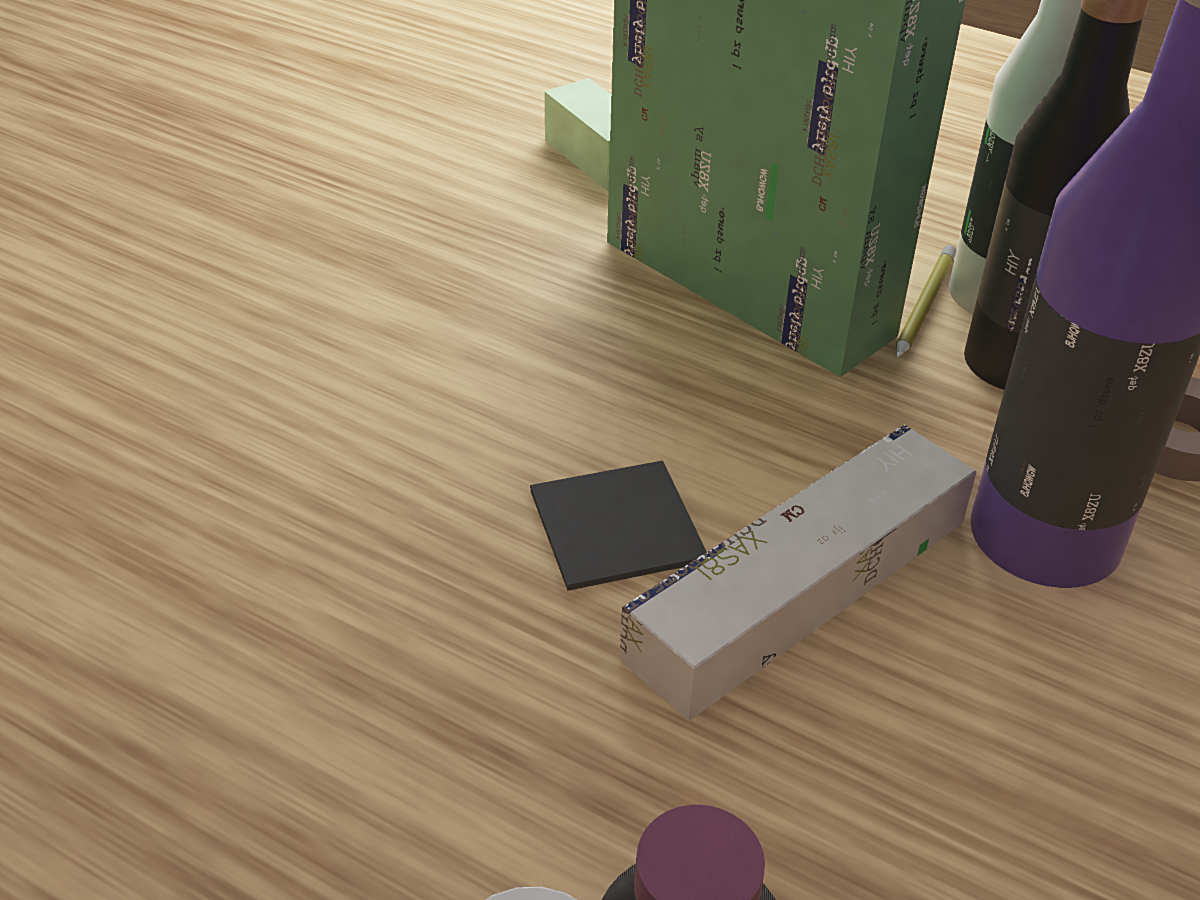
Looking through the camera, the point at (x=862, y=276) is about 77.5 centimeters away.
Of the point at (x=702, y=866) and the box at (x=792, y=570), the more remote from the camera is the box at (x=792, y=570).
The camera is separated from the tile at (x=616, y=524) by 72.1 centimeters.
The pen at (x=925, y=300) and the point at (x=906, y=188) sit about 11.5 centimeters from each other.
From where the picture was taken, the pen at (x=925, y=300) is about 86.0 centimeters away.
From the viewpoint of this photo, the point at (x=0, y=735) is 62.5 centimeters away.
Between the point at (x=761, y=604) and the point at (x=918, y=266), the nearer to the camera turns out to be the point at (x=761, y=604).
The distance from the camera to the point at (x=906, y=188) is 76.1 centimeters.
